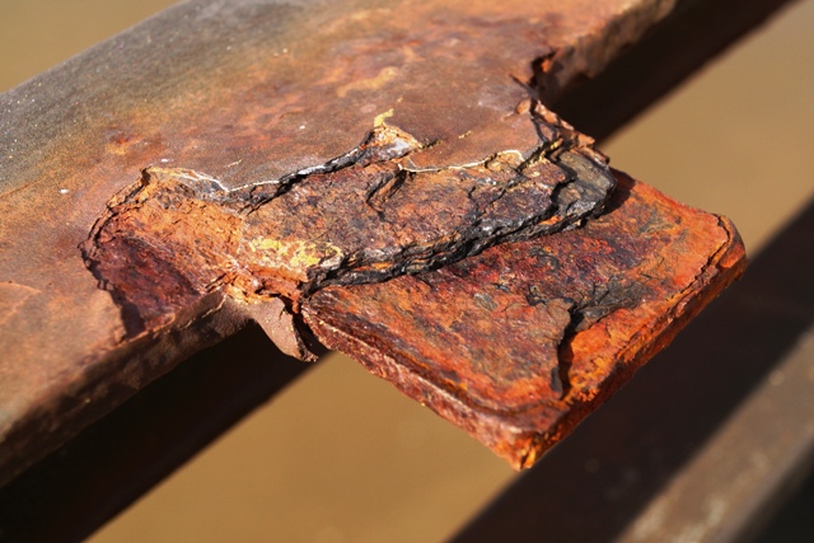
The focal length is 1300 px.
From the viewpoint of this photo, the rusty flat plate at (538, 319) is 25 centimeters away.
